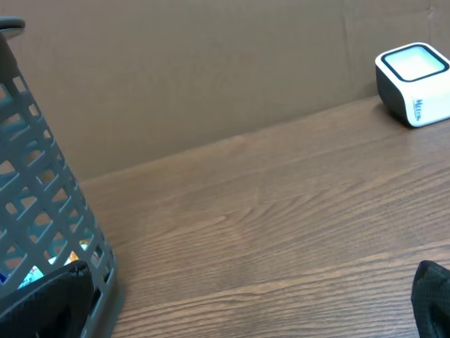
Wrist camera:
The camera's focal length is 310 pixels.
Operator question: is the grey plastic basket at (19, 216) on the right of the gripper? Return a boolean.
false
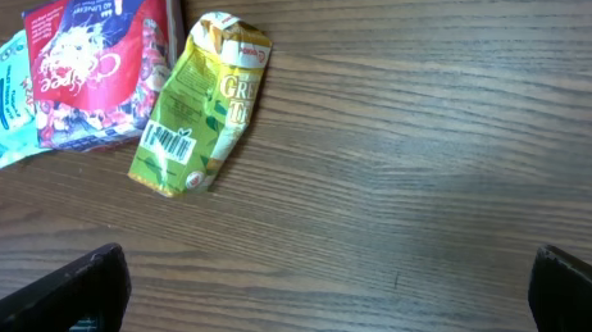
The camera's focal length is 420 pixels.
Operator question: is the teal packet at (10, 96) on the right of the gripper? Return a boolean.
false
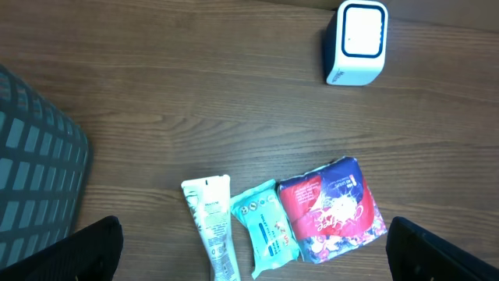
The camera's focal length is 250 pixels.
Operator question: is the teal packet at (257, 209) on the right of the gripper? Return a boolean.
true
